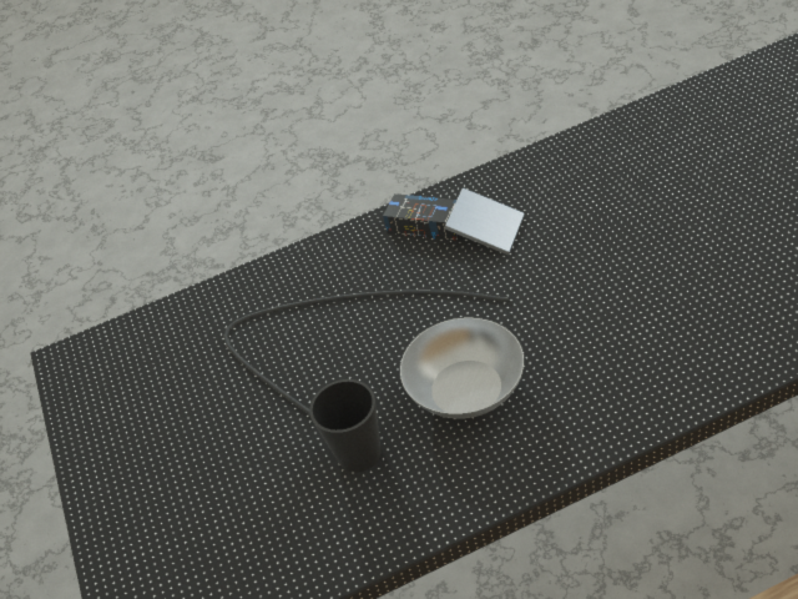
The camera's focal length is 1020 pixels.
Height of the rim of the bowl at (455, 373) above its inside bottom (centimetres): 4.1 cm
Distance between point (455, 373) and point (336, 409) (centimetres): 14.9 cm
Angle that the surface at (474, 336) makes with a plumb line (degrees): 35 degrees
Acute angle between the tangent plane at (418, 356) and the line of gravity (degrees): 31 degrees
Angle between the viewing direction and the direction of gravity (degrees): 45 degrees
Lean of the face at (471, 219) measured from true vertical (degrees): 67 degrees
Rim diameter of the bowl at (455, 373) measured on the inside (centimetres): 13.3 cm
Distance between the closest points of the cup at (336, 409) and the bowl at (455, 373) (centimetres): 4.2 cm
